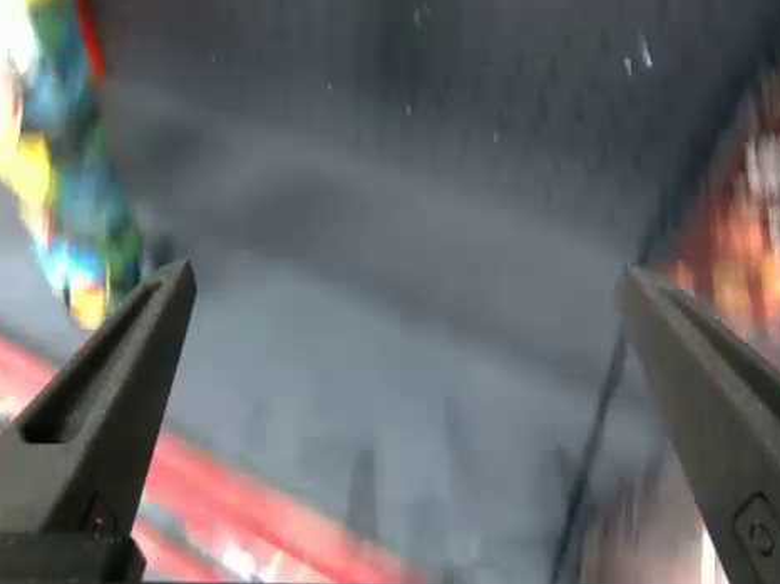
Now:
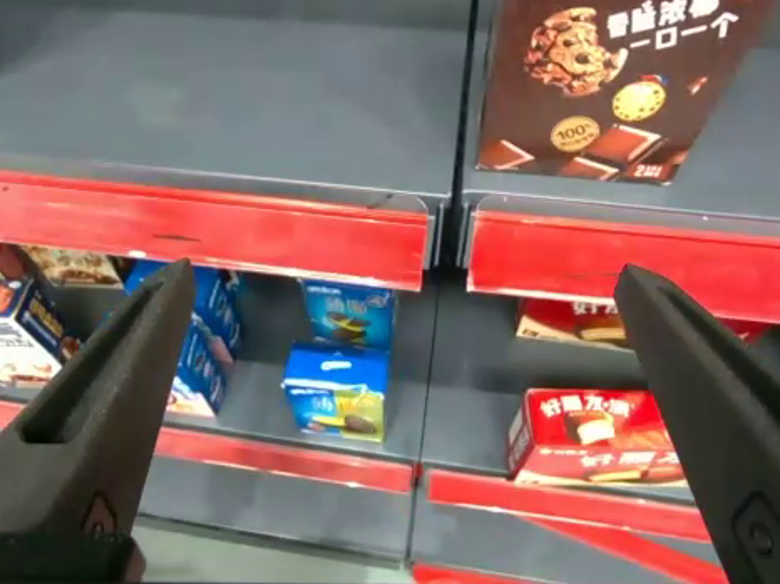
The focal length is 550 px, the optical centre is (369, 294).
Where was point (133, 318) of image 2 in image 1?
on the gripper
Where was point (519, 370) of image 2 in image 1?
out of view
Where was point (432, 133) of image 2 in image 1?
[535, 526]
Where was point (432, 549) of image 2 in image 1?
out of view
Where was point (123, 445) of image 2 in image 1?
on the gripper
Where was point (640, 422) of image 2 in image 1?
out of view
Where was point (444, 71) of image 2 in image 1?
[565, 447]
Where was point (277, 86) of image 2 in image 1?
[404, 415]
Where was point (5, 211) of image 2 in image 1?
hidden
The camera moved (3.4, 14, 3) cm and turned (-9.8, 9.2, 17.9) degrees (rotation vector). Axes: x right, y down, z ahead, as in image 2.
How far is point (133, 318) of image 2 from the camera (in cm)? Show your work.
Same point in image 1: it moves with the camera, so can't triangulate
Estimated depth ~ 9.9 cm
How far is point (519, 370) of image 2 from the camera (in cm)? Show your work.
Same point in image 1: out of view, so can't triangulate
Estimated depth ~ 65.1 cm
